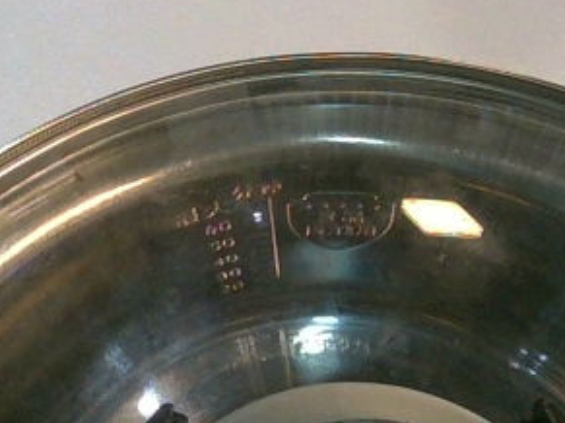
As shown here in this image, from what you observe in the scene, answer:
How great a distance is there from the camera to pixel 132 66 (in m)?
0.396

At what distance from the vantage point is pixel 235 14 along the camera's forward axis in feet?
1.355

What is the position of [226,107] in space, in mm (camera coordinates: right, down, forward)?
(-13, -24, 187)

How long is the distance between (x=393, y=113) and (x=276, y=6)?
0.244m

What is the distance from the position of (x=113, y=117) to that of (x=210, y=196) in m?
0.029

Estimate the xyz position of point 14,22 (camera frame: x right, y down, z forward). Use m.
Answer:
(-0.142, -0.100, 0.417)

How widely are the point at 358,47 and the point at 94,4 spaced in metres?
0.143

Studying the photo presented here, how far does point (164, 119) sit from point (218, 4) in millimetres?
248

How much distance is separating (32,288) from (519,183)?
0.115 metres

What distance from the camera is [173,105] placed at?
0.609 feet

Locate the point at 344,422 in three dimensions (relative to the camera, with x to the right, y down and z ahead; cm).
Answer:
(0.7, 2.4, 8.6)

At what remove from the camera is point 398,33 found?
0.401 metres

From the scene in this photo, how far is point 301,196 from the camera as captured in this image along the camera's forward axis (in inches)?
7.36

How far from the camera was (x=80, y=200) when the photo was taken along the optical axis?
179mm

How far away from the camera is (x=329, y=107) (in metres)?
0.188

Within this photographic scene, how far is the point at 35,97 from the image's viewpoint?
0.387m

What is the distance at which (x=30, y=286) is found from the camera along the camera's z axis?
174mm
